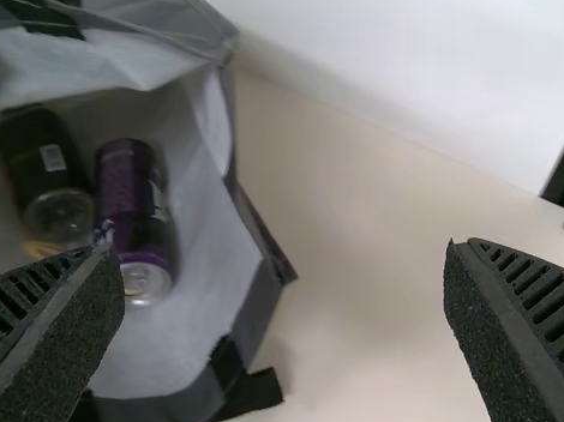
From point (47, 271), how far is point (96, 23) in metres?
0.167

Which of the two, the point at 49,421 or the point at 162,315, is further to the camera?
the point at 162,315

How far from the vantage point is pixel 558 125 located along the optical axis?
361 millimetres

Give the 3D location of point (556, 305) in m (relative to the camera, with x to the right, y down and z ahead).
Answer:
(0.050, 0.017, 0.082)

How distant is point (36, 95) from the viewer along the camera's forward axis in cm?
23.3

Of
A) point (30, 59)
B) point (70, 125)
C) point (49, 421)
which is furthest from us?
point (70, 125)

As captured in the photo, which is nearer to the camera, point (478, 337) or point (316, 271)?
point (478, 337)

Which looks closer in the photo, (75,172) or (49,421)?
(49,421)

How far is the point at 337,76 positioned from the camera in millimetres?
482

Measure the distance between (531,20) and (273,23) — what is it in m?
0.257

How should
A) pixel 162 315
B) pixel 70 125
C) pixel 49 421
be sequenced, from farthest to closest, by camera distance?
pixel 70 125, pixel 162 315, pixel 49 421

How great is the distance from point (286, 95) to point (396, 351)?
0.316 metres

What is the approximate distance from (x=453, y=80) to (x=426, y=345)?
0.224 m

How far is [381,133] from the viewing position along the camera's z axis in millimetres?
490

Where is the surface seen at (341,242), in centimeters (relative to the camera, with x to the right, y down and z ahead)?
(5.3, 2.8, 41.4)

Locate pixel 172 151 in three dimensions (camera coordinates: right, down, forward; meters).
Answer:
(-0.109, -0.059, 0.483)

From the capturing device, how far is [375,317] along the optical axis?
36.8 cm

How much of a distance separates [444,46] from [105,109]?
361 millimetres

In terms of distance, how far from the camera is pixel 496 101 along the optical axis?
38.4 centimetres

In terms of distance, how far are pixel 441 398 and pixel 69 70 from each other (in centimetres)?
30.9

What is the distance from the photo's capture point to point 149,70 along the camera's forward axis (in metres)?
0.246

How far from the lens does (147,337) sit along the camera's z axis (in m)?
0.351

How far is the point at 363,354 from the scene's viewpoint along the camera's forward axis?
35.1 cm
